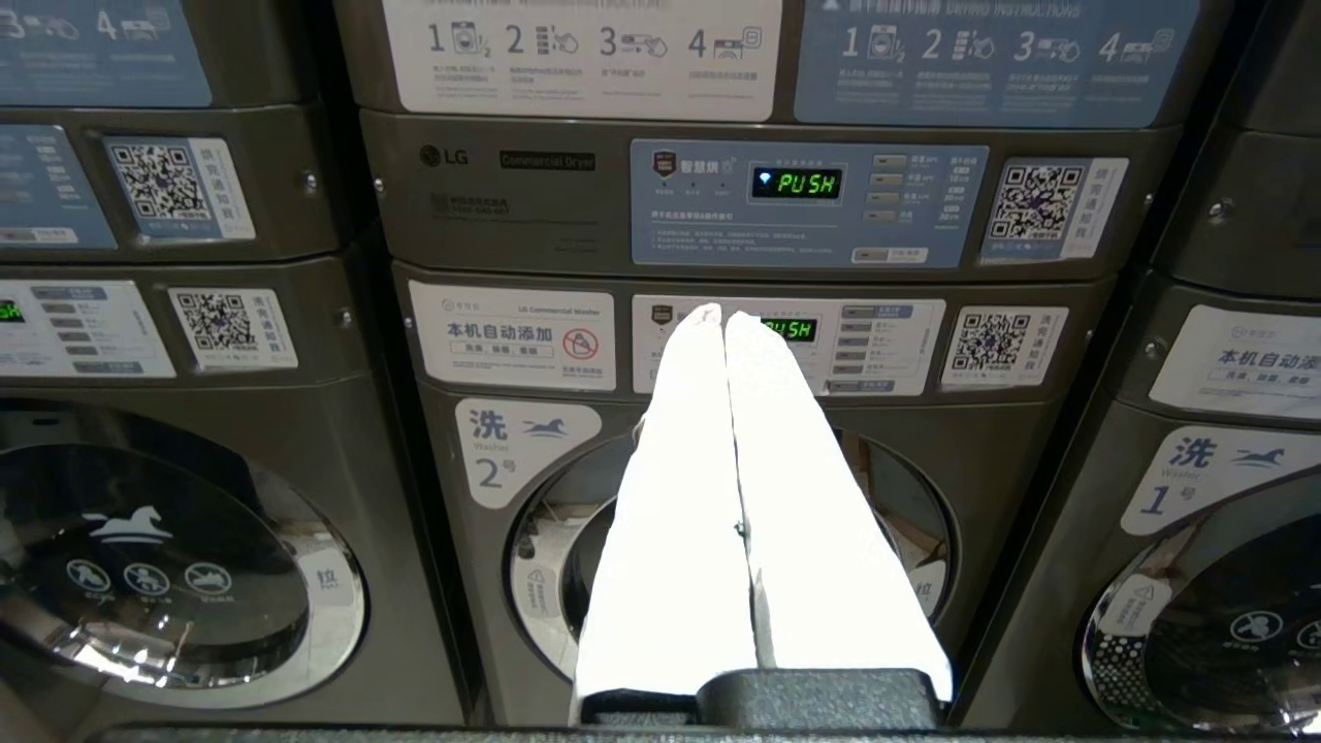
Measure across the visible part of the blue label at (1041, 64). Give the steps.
Actual size ~ 28.1 cm
Endpoints: (800, 64), (1178, 64)
Apparent size = 1178 - 800 = 378 px
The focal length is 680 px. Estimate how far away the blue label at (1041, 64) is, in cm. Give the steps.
Depth = focal length * actual size / apparent size = 680 * 28.1 / 378 = 50.6 cm
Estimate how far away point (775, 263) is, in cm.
57.1
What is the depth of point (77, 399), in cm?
67.1
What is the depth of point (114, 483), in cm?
75.9
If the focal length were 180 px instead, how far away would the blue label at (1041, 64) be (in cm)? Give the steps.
Depth = focal length * actual size / apparent size = 180 * 28.1 / 378 = 13.4 cm
